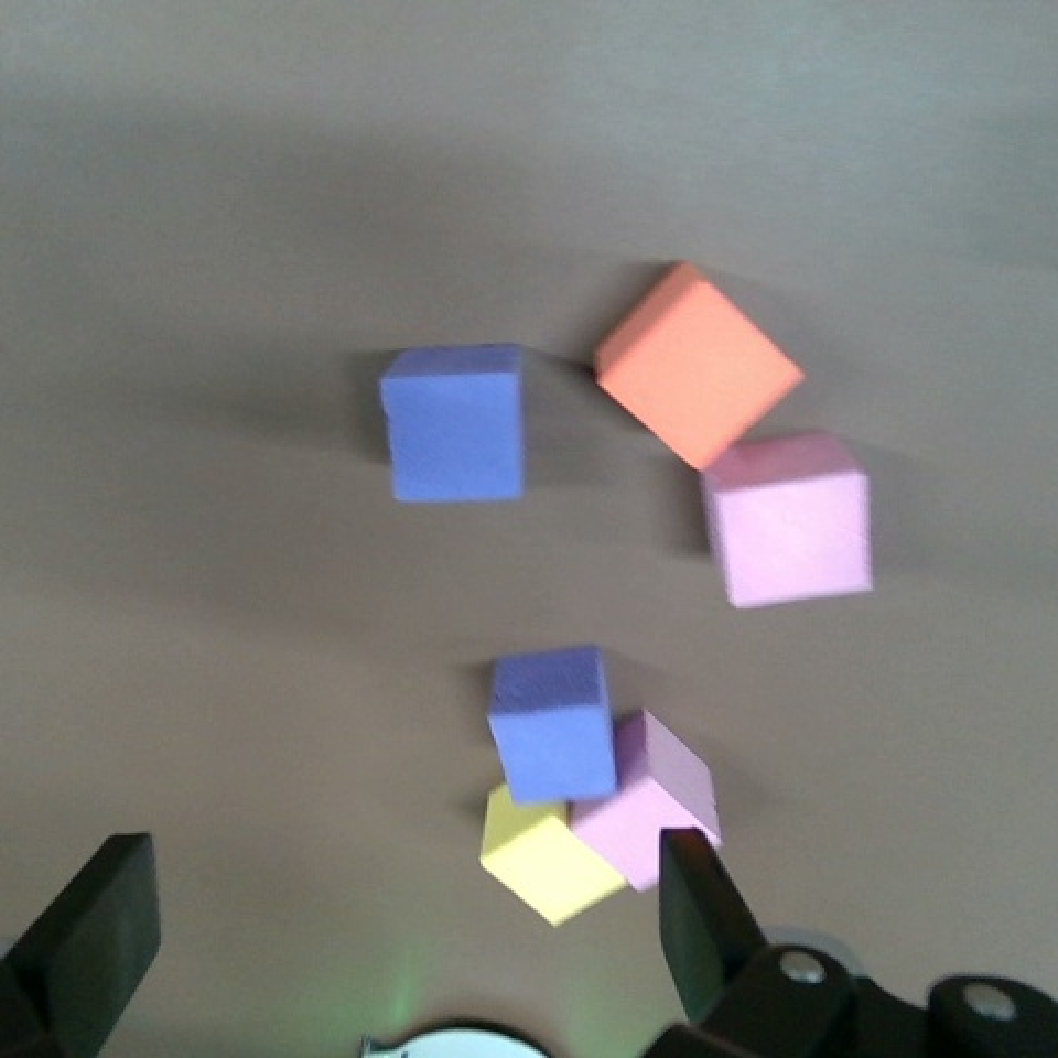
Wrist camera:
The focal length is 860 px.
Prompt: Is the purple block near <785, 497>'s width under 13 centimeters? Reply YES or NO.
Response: YES.

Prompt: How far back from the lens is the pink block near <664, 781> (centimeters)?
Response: Around 46.0 centimeters.

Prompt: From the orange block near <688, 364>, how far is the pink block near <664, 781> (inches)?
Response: Around 9.1 inches.

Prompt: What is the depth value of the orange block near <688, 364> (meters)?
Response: Around 0.353 meters.

